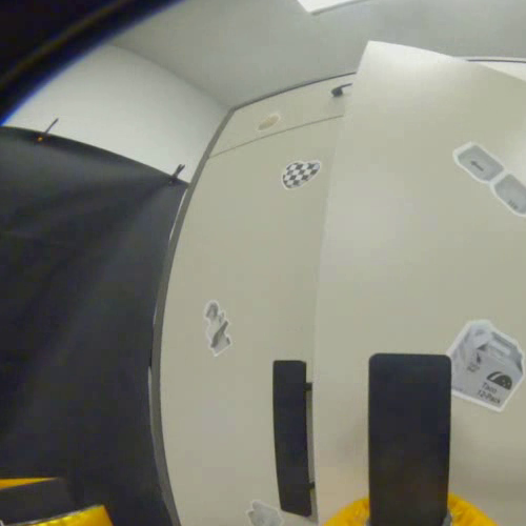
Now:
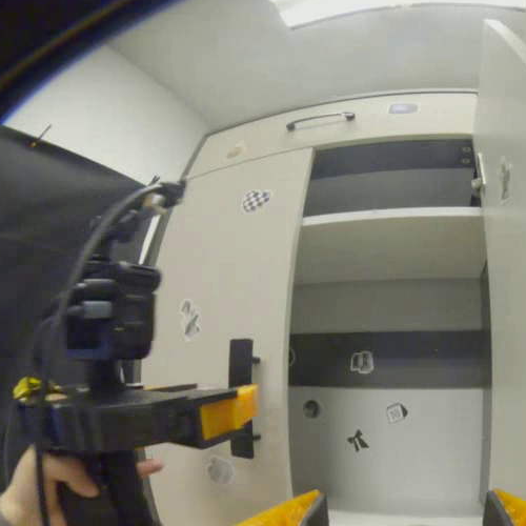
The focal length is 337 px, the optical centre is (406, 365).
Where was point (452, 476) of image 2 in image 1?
hidden
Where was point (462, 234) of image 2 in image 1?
hidden
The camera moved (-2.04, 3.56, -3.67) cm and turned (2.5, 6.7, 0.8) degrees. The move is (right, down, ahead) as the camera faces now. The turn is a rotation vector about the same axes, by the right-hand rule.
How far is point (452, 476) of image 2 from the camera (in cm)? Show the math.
Match in image 1: hidden, so can't triangulate
Estimated depth ≈ 67.4 cm
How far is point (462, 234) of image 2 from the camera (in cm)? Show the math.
Match in image 1: hidden, so can't triangulate
Estimated depth ≈ 45.5 cm
